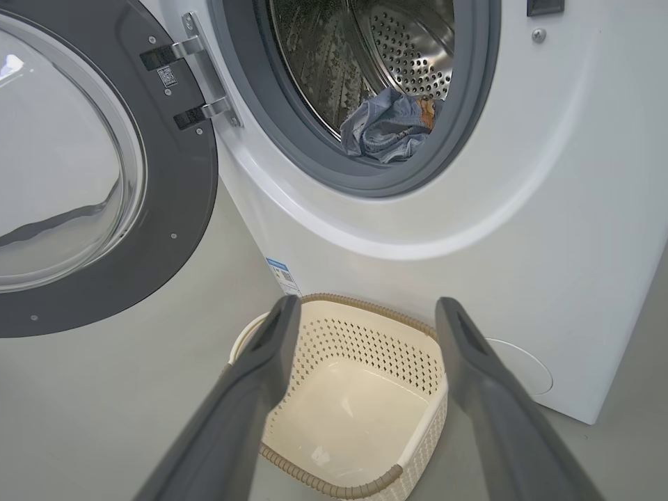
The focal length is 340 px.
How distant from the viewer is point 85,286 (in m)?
0.45

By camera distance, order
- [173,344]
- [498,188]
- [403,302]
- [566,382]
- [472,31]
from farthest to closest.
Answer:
1. [173,344]
2. [403,302]
3. [566,382]
4. [498,188]
5. [472,31]

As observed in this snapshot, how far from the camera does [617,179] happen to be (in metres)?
0.20

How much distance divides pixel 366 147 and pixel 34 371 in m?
0.95

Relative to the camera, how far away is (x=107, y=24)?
1.176ft

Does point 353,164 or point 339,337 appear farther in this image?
point 339,337

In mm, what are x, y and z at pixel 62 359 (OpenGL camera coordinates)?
(-642, -259, -825)

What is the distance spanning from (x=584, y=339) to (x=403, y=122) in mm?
296

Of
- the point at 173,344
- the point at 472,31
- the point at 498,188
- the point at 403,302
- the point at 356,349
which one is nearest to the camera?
the point at 472,31

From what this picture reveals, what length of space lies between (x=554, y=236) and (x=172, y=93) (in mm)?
440

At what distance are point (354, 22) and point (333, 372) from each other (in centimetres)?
57.7

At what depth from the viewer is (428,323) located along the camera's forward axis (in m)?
0.44

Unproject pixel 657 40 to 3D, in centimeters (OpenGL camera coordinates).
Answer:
(16.4, 10.7, -15.2)

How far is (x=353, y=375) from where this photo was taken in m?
0.55

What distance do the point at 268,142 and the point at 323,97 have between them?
0.428ft

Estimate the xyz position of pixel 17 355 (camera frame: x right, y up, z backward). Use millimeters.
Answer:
(-829, -274, -904)

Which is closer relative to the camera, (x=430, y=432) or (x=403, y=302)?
(x=430, y=432)

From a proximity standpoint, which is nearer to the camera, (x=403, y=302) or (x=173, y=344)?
(x=403, y=302)

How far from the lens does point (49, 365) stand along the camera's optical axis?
2.703 feet

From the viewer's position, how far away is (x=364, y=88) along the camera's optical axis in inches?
22.52

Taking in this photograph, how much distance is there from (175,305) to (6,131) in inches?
23.02

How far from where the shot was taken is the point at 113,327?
0.86m

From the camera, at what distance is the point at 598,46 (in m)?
0.17
